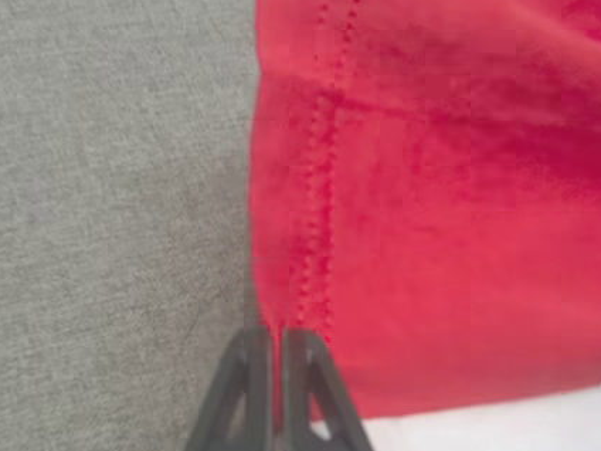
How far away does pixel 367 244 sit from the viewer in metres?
0.13

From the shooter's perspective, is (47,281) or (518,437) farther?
(47,281)

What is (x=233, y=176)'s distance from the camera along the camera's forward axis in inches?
6.52

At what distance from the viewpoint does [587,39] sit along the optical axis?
134mm

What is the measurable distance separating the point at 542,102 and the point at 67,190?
0.10 m

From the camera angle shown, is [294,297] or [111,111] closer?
[294,297]

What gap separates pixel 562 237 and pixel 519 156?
0.059 feet

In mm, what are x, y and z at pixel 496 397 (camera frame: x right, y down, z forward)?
(36, 31, 124)

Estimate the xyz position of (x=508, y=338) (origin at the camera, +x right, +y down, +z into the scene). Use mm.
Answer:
(37, 20, 123)

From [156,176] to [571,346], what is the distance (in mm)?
96

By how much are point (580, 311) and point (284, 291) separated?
5.7cm

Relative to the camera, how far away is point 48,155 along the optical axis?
16.2 centimetres

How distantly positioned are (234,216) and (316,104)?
4.2 cm

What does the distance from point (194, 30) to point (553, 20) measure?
0.324 feet

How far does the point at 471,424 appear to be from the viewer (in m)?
0.12

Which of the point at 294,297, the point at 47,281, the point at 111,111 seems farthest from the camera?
the point at 111,111

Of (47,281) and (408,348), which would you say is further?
(47,281)

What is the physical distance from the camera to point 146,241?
151mm

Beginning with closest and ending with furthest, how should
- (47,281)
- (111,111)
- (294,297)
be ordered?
(294,297), (47,281), (111,111)

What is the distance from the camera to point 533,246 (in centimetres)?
13.4

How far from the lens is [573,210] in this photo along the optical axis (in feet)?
0.46

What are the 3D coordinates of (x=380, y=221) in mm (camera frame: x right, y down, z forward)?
(15, 0, 128)

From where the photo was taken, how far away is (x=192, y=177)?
164 millimetres
